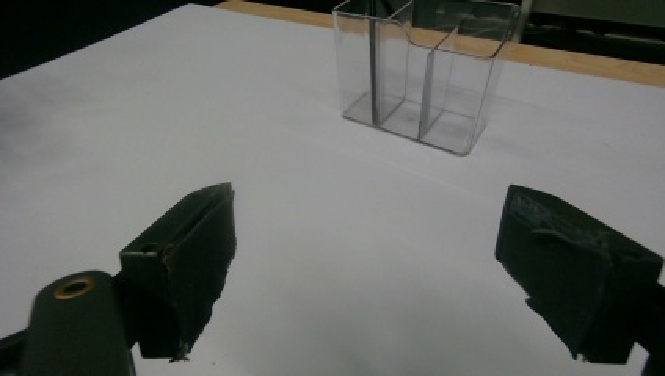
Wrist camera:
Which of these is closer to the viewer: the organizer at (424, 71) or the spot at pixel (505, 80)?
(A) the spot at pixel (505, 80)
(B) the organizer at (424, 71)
(B)
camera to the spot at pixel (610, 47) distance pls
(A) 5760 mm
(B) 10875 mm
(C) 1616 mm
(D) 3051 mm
(C)
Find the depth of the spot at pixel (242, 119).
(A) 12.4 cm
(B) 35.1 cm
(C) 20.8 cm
(B)
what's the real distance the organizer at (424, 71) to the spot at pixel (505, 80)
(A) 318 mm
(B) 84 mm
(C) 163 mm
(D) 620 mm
(C)
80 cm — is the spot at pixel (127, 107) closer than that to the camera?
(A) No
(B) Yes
(B)
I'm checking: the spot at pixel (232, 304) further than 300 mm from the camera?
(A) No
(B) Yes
(A)
